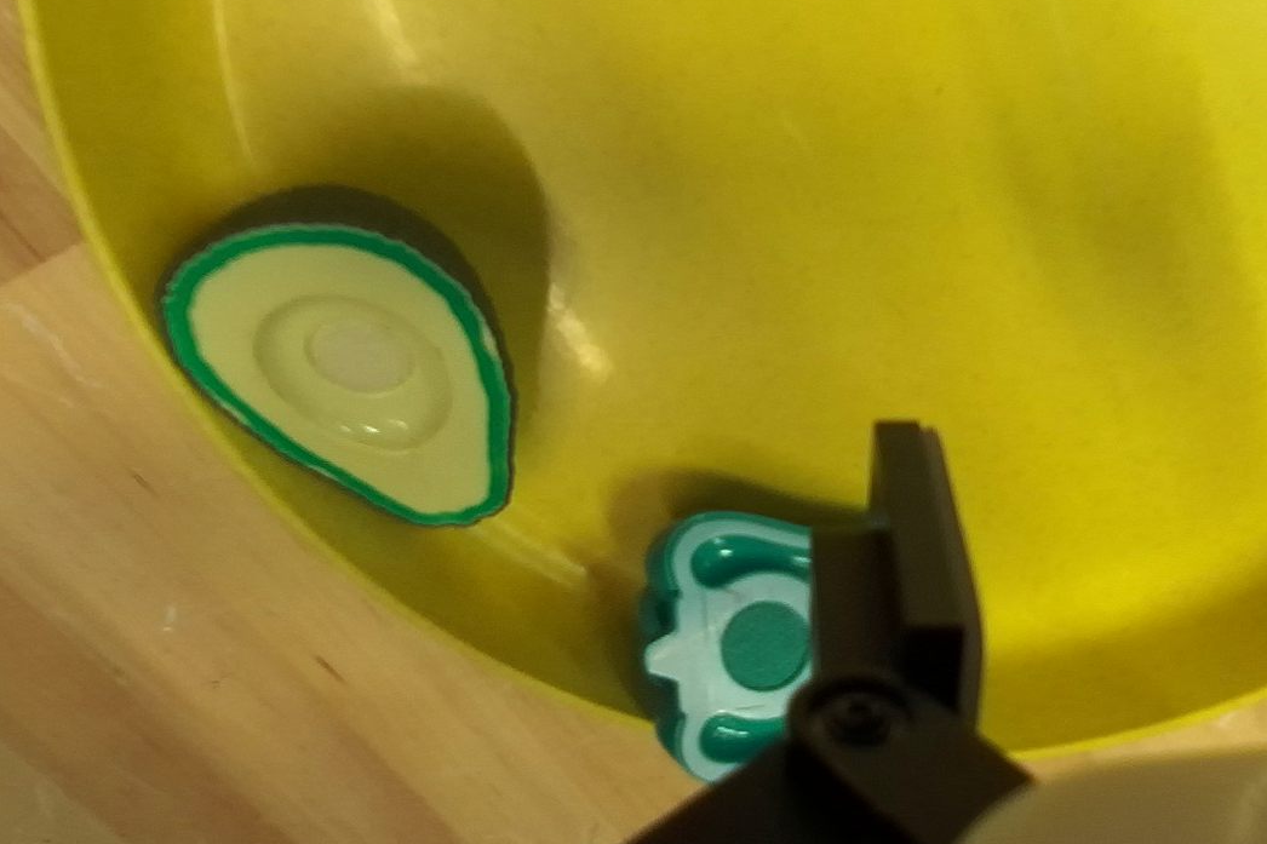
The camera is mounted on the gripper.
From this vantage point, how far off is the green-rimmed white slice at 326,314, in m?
It's about 0.193m away.
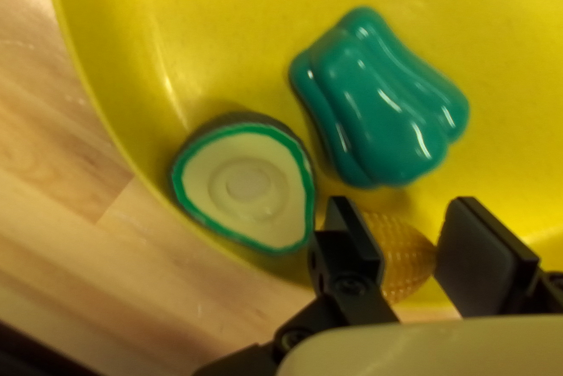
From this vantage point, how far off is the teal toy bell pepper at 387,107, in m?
It's about 0.140m away.
